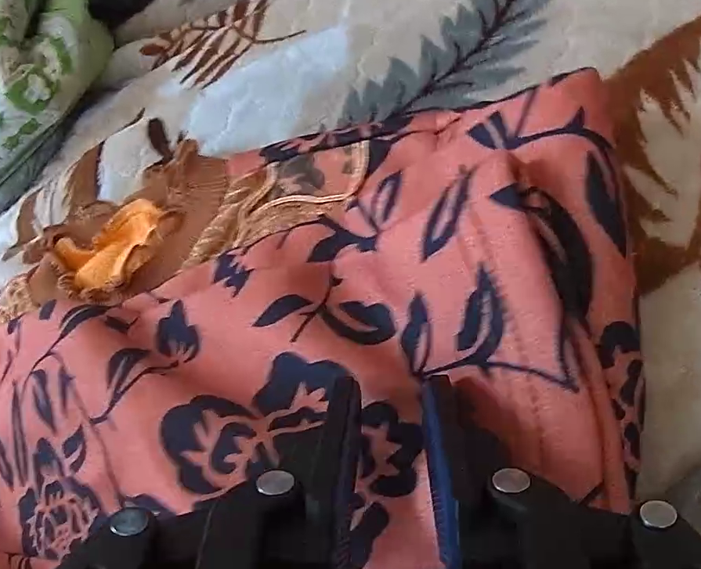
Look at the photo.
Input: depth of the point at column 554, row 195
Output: 4.4 inches
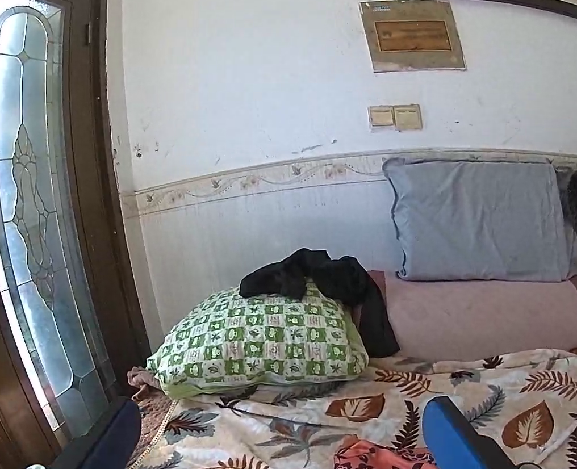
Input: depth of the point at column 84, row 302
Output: 40.9 inches
